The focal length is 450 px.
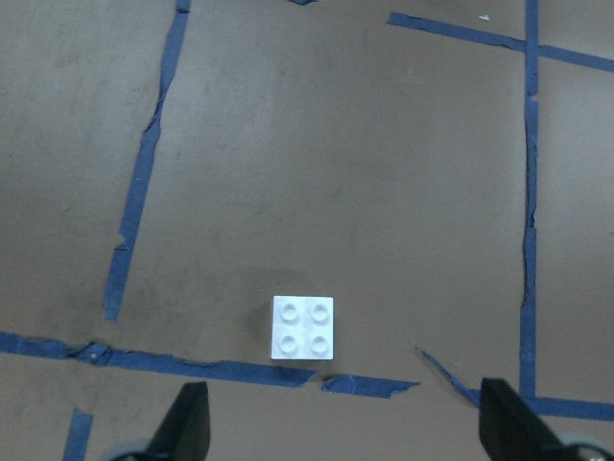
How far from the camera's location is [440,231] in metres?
0.274

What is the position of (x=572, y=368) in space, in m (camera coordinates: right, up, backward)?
(0.157, -0.082, -0.265)

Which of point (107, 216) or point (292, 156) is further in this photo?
point (292, 156)

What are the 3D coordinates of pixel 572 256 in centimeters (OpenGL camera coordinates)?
(16.7, -1.7, -28.2)

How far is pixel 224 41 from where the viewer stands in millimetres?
285

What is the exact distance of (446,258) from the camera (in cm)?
27.1

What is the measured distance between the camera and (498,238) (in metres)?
0.278

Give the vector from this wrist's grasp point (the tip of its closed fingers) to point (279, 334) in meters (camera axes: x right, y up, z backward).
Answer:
(-0.027, 0.005, -0.068)

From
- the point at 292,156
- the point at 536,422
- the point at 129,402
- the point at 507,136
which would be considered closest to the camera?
the point at 536,422

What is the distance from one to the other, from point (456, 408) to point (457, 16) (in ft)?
0.847

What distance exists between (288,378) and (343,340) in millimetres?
37

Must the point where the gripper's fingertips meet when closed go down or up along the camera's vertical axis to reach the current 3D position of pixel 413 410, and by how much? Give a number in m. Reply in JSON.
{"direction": "down", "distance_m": 0.042}

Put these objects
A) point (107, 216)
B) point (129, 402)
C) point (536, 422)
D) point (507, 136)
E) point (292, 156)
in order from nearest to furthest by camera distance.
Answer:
point (536, 422) → point (129, 402) → point (107, 216) → point (292, 156) → point (507, 136)

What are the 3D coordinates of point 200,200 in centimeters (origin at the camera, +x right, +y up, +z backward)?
(-6.3, 1.8, -25.9)

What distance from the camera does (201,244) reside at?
254 millimetres

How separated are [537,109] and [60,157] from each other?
0.304 meters

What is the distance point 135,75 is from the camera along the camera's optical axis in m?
0.272

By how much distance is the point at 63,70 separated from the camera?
267mm

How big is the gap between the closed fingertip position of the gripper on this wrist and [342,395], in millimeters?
91

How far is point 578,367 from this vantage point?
0.266 meters

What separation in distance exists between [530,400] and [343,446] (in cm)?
11.2

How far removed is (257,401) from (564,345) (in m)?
0.185

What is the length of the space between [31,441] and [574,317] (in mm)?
310

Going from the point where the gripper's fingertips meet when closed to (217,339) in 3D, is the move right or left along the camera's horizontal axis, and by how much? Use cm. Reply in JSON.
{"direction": "left", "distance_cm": 6.2}

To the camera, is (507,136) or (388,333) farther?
(507,136)

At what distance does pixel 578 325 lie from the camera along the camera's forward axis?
272 mm
